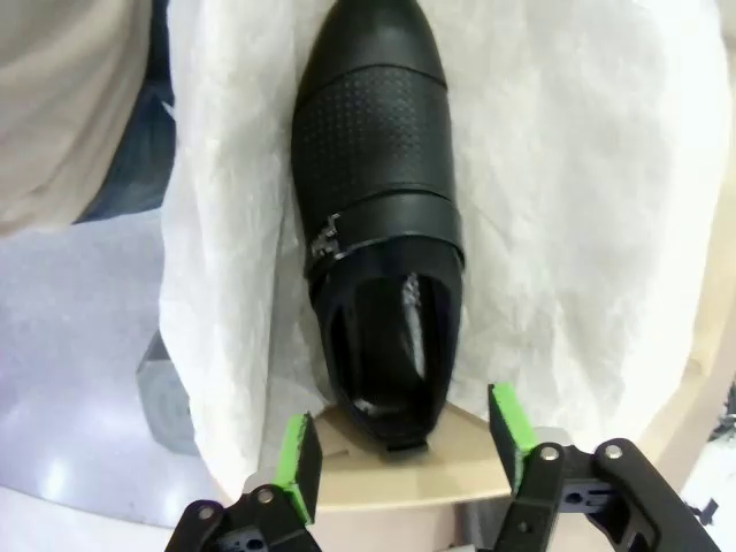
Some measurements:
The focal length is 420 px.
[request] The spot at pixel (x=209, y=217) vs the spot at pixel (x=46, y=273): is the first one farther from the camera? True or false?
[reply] false
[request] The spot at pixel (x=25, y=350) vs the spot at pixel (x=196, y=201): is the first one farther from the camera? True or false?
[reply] true
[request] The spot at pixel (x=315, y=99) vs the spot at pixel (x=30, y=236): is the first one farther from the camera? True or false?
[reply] false
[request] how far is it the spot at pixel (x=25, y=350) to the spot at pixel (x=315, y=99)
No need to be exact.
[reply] roughly 164 cm
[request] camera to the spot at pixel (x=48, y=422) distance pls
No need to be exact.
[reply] roughly 128 cm
